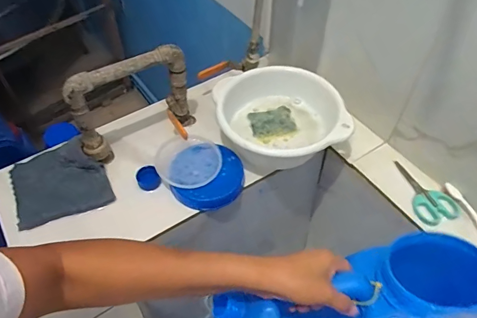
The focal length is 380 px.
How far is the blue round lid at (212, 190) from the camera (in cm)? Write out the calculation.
Edges: (183, 204), (238, 158)
Real size across the line of sight ≈ 11.9 cm
Apparent size = √((238 - 183)² + (204 - 158)²) = 72 px
Depth = focal length × real size / apparent size = 380 × 11.9 / 72 = 62.8 cm
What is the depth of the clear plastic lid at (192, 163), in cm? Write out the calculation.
Edges: (154, 163), (222, 163)
Real size across the line of sight ≈ 11.2 cm
Apparent size = 222 - 154 = 68 px
Depth = focal length × real size / apparent size = 380 × 11.2 / 68 = 62.6 cm
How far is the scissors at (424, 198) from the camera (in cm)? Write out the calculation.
Edges: (394, 164), (460, 209)
Real size across the line of sight ≈ 12.6 cm
Apparent size = √((460 - 394)² + (209 - 164)²) = 80 px
Depth = focal length × real size / apparent size = 380 × 12.6 / 80 = 59.9 cm
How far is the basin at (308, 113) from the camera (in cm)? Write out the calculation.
Edges: (216, 119), (353, 119)
Real size across the line of sight ≈ 23.2 cm
Apparent size = 353 - 216 = 137 px
Depth = focal length × real size / apparent size = 380 × 23.2 / 137 = 64.4 cm
